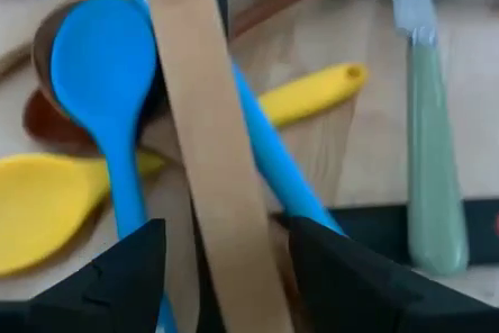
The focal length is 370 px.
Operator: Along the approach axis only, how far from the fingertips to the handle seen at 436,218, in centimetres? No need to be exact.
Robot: Estimated 2 centimetres.
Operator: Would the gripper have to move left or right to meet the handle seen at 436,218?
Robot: Pretty sure it's right.
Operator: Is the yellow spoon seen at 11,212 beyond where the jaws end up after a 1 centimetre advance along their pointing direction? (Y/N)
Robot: Y
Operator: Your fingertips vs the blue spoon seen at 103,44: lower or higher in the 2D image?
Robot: In the 2D image, the fingertips appear lower than the blue spoon seen at 103,44.
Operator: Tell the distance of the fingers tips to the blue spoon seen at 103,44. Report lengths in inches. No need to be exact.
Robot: My estimate: 4 inches.
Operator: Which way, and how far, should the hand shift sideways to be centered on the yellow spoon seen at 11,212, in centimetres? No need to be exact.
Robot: Estimate: 8 centimetres to the left.
